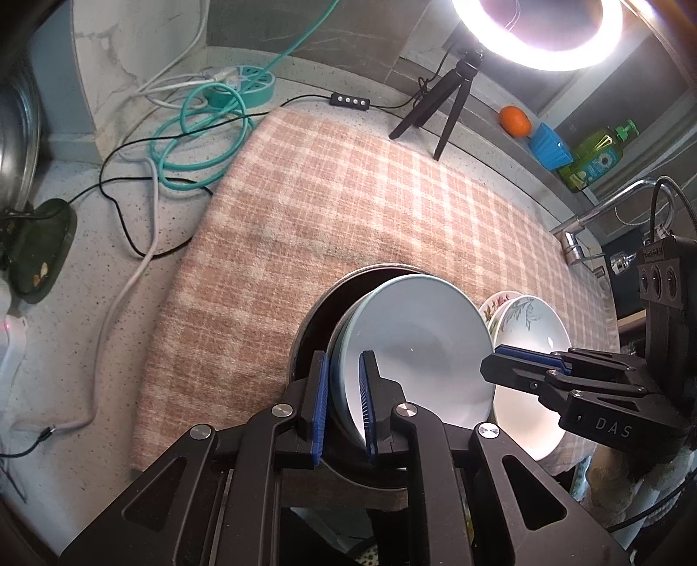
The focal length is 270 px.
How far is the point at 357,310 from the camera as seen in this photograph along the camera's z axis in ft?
0.399

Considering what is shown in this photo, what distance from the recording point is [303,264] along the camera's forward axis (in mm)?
229

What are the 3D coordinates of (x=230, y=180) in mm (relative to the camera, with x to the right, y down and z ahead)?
(-107, -103, 221)

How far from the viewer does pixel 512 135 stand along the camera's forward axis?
402 mm

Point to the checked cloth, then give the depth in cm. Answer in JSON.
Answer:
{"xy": [348, 204], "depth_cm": 26.3}

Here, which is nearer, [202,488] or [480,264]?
[202,488]

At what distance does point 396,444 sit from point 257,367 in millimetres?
147

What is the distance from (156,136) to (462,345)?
417 millimetres

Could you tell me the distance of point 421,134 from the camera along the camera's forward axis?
421 millimetres

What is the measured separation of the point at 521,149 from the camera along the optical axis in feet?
1.352

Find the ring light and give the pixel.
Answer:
(544,31)

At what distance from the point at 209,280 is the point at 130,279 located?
77 mm

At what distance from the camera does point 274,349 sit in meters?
0.197

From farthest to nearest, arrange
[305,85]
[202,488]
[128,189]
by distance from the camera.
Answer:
1. [305,85]
2. [128,189]
3. [202,488]

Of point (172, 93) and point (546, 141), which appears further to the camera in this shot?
point (546, 141)

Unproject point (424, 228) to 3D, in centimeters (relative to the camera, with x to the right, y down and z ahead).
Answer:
(9.0, -6.8, 28.4)

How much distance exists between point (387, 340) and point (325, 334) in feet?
0.119

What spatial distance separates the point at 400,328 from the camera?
5.98 inches

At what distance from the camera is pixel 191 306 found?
0.183m
